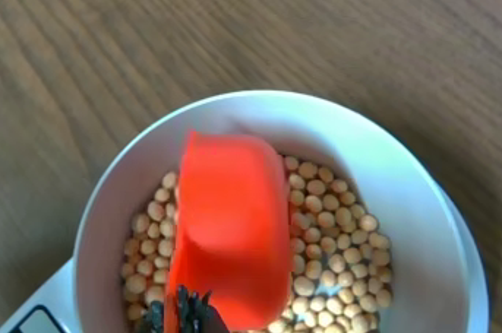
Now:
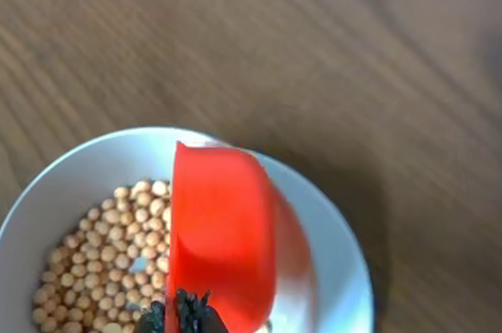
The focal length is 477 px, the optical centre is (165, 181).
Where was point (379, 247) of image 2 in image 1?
[486, 238]
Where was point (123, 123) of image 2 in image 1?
[195, 91]
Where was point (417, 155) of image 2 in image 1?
out of view
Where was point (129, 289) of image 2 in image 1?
hidden
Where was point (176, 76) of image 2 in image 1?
[254, 40]
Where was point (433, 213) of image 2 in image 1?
out of view
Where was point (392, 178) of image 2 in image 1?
out of view
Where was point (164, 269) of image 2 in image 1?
hidden
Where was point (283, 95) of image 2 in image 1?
[376, 63]
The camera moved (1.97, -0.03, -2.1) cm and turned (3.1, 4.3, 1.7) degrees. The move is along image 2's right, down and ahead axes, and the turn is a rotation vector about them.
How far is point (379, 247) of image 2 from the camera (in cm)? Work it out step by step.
Match in image 1: (486, 238)
Lens distortion: small
With the camera's turn undone = (486, 238) rotated by (-3.1, -4.3, -1.7) degrees = (440, 252)
Disparity in x = 440 − 379 = 61 px
Pixels from centre = 440 − 165 = 275 px
Depth = (focal length × move right − pixels from centre × move ahead) / disparity = (477 × 1.97 − 275 × (-2.1)) / 61 = (939.69 − (-577.5)) / 61 = 1517.19 / 61 = 24.9 cm
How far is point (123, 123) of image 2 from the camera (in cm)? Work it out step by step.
Match in image 1: (195, 91)
Lens distortion: small
With the camera's turn undone = (195, 91) rotated by (-3.1, -4.3, -1.7) degrees = (157, 117)
Disparity in x = 157 − 123 = 34 px
Pixels from centre = 157 − 165 = -8 px
Depth = (focal length × move right − pixels from centre × move ahead) / disparity = (477 × 1.97 − (-8) × (-2.1)) / 34 = (939.69 − 16.8) / 34 = 922.89 / 34 = 27.1 cm
